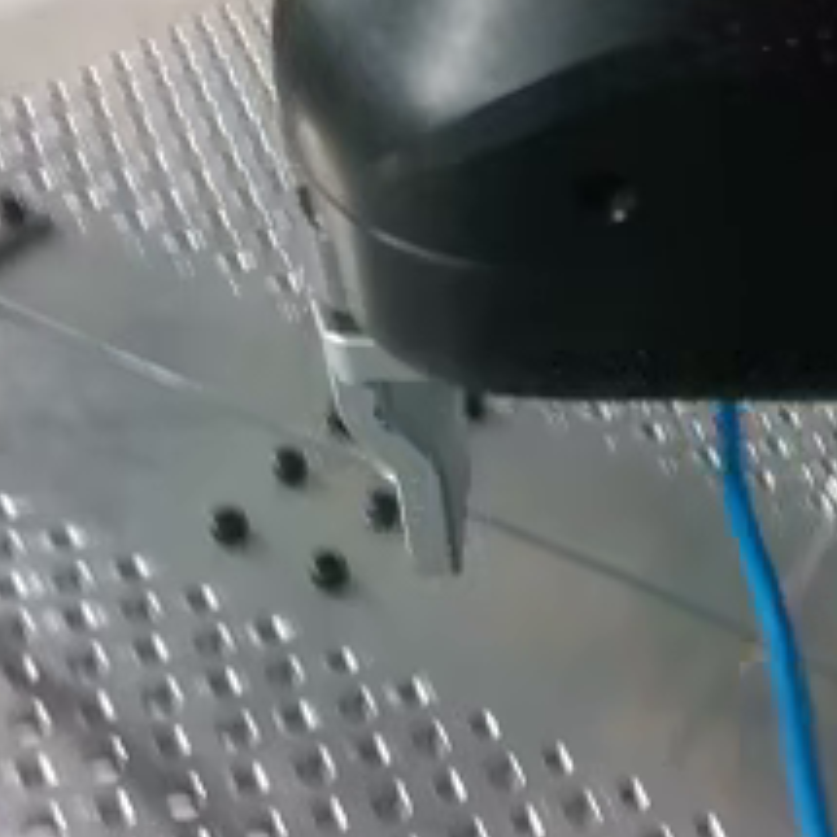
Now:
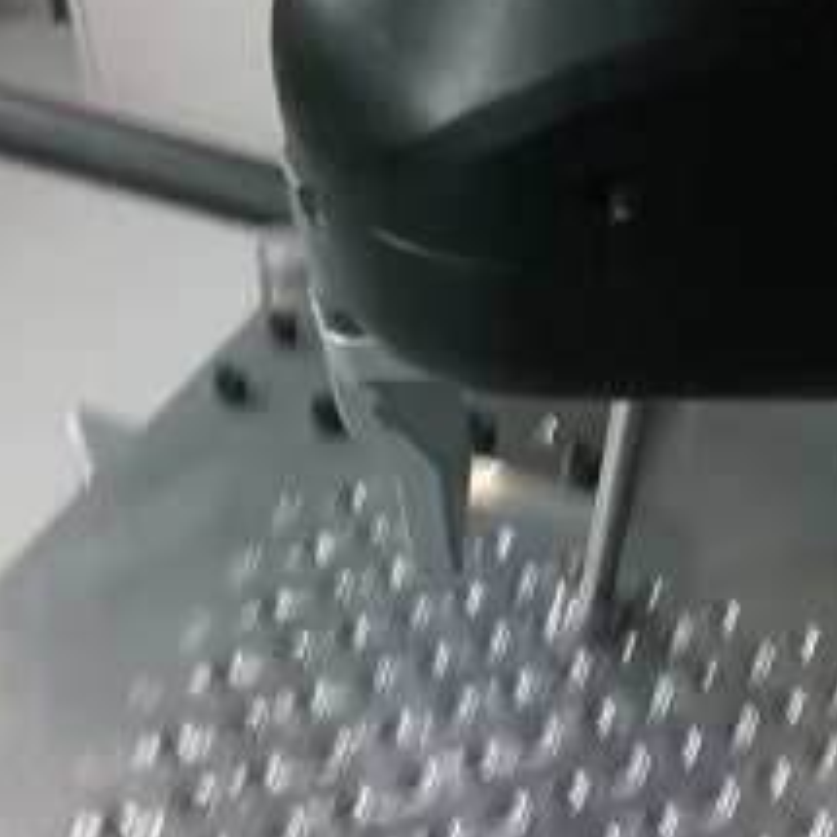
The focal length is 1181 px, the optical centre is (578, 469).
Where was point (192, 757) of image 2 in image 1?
out of view
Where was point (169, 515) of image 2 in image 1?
out of view
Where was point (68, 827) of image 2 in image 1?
out of view
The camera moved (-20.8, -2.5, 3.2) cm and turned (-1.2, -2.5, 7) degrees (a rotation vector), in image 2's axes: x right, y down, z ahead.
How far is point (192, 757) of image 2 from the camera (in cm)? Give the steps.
Same point in image 1: out of view, so can't triangulate
Depth by eye: about 24.8 cm
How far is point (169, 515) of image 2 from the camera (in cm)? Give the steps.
Same point in image 1: out of view, so can't triangulate
Depth by eye: about 29.7 cm
